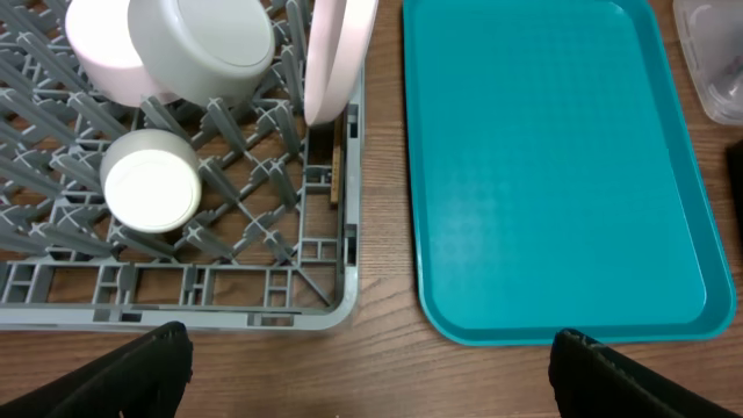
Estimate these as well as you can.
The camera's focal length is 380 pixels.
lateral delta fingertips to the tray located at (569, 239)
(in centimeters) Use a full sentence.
The sideways correction needed to align the end effector with the tray located at (569, 239) is 19.6 cm right.

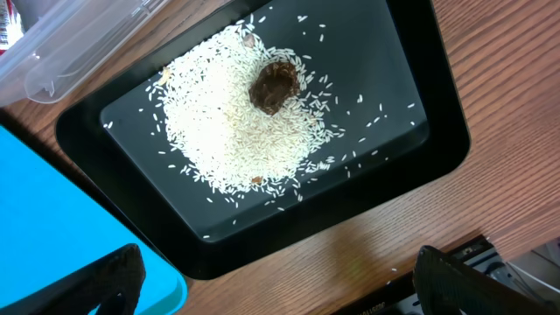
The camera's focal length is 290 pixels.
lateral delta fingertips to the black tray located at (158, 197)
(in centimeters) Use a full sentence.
The sideways correction needed to align the end effector with the black tray located at (158, 197) is 11.5 cm left.

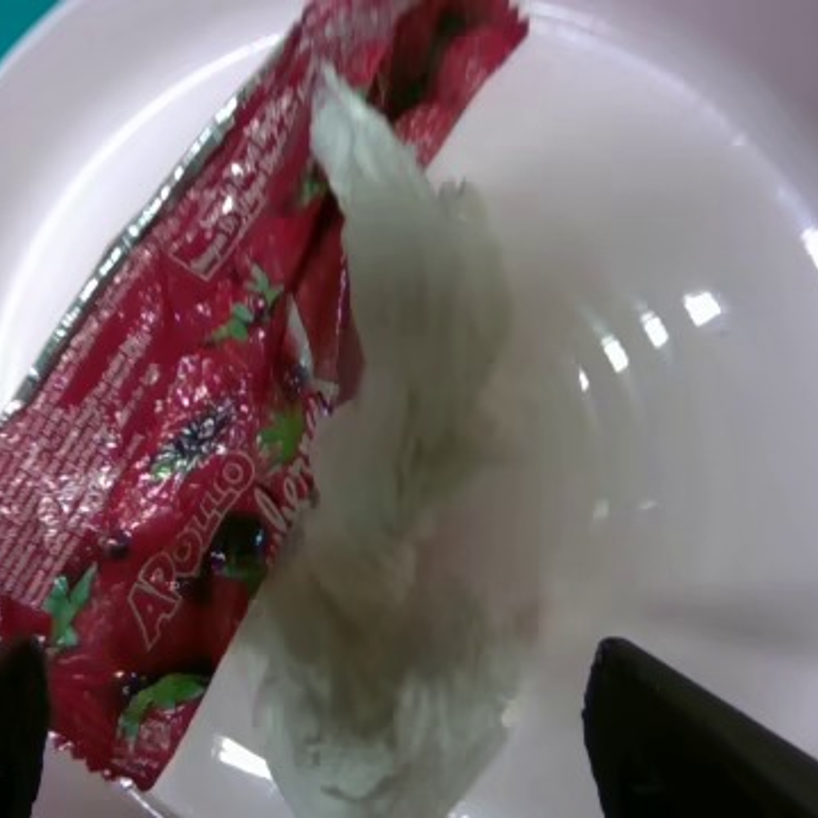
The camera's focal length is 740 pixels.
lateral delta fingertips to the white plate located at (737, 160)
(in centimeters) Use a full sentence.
The sideways correction needed to align the end effector with the white plate located at (737, 160) is 6.1 cm right.

